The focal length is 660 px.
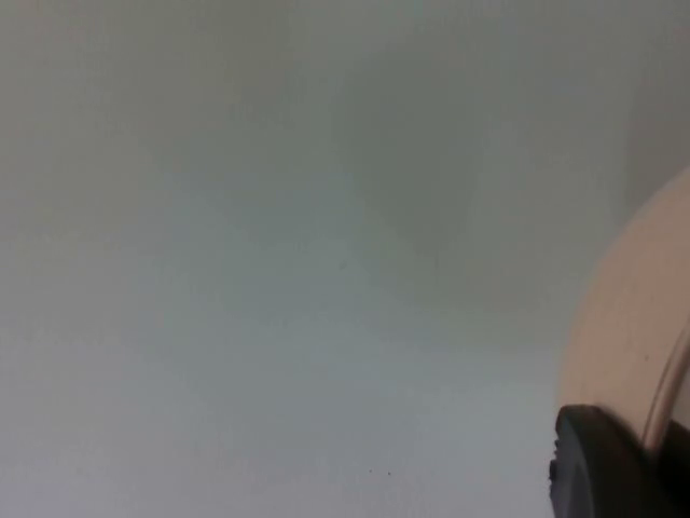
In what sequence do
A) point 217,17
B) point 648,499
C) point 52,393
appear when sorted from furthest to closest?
point 52,393 → point 217,17 → point 648,499

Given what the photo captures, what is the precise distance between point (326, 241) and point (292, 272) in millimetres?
18

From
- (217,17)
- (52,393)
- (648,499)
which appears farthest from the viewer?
(52,393)

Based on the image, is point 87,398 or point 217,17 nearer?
point 217,17

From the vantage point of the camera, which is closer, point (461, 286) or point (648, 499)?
point (648, 499)

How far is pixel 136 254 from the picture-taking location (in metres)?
0.261

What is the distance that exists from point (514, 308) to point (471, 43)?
4.03 inches

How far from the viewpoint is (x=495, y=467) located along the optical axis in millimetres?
273

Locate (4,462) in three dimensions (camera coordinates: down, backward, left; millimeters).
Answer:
(78, -273, 141)

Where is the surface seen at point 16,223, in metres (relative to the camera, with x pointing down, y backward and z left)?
(-0.018, -0.259, 0.129)

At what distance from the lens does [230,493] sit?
27.6cm

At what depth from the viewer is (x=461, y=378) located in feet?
0.878

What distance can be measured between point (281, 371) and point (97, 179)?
0.104 meters

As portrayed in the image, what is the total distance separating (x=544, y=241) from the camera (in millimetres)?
258

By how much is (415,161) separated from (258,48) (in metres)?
0.073

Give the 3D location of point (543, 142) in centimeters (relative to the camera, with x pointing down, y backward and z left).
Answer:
(-4.9, -25.3, -7.4)

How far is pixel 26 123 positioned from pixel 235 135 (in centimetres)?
7.9

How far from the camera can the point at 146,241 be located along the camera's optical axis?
0.852ft

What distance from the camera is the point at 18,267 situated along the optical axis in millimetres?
261

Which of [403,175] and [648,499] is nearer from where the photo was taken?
[648,499]

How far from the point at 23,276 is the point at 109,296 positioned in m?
0.034

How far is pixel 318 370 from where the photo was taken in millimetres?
268

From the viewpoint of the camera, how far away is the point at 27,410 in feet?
0.887
